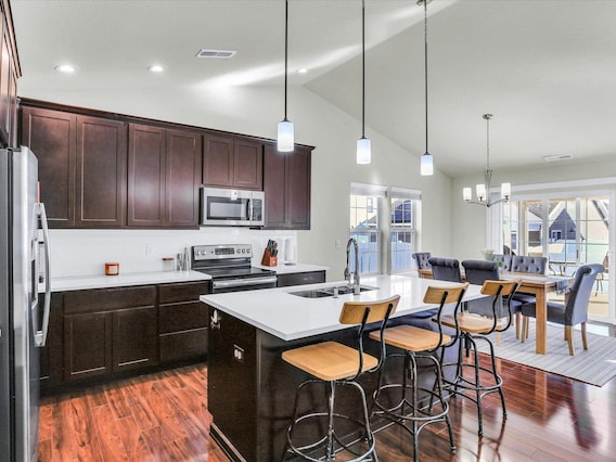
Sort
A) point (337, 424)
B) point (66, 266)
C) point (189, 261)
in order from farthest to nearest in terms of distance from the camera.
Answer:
point (189, 261) → point (66, 266) → point (337, 424)

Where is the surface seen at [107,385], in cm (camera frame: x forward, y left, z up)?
(320, 172, -133)

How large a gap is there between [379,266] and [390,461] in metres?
4.17

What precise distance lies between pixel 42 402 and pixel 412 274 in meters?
5.48

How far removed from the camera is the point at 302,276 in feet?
14.5

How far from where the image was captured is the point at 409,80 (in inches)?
182

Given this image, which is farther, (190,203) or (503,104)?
(503,104)

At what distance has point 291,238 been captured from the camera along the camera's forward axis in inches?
200

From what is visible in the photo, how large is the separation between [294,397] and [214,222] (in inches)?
93.7

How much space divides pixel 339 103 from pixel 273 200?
1.90m

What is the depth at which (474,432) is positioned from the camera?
2561 mm

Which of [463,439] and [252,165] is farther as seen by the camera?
[252,165]

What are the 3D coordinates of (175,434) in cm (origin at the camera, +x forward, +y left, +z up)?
(246, 87, -133)

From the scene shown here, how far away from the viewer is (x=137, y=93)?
3.81 m

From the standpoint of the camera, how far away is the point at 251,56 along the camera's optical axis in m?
3.48

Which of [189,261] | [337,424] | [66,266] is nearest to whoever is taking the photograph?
[337,424]

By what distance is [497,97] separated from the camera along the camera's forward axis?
453cm

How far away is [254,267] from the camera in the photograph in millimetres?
4606

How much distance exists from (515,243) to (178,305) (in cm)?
577

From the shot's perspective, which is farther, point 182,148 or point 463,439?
point 182,148

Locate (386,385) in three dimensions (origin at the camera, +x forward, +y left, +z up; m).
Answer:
(2.52, -0.51, -1.01)

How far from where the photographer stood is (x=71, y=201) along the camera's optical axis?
3.22 m

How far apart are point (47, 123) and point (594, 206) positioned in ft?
23.1
